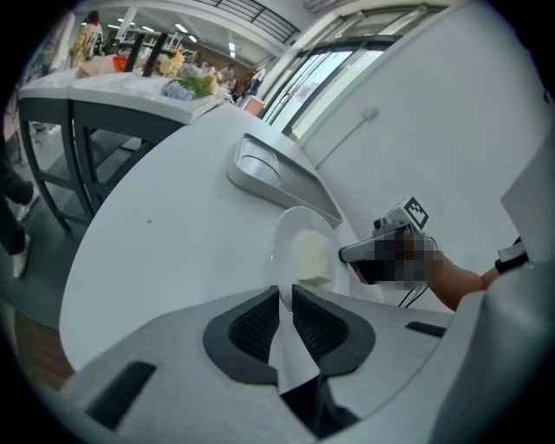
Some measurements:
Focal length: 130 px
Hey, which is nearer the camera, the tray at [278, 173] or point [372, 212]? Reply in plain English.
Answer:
Closer: the tray at [278, 173]
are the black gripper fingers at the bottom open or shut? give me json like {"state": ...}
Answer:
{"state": "open"}
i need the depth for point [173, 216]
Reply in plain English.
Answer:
About 0.120 m from the camera.
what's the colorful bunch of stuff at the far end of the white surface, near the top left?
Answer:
it looks like a bunch of flowers.
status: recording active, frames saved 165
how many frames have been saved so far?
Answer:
165 frames
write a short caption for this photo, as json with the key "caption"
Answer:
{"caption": "a gripper's view of a white table in a busy room, with someone's arm reaching in from the right"}
